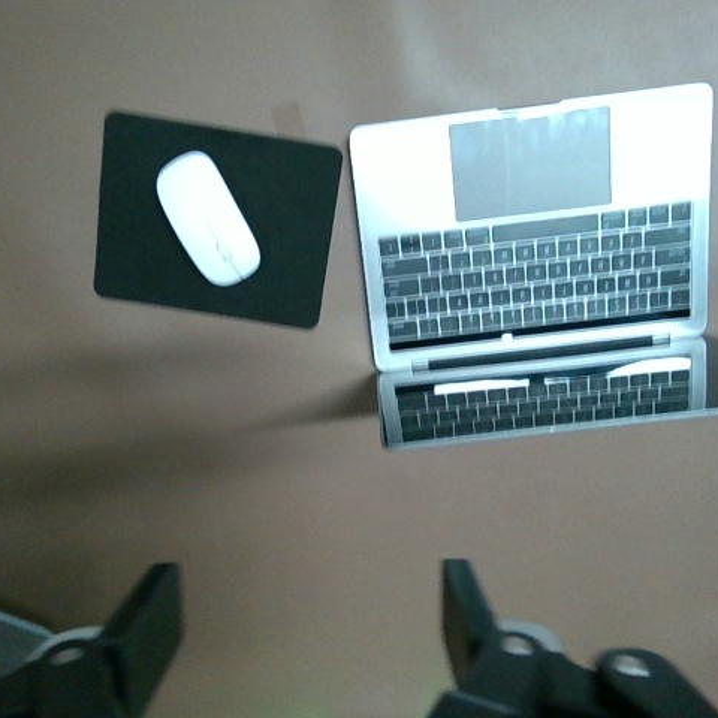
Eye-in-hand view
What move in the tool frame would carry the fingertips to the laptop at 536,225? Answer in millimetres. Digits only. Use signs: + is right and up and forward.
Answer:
+172, +154, +352
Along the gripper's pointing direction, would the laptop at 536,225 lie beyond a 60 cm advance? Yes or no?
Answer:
no
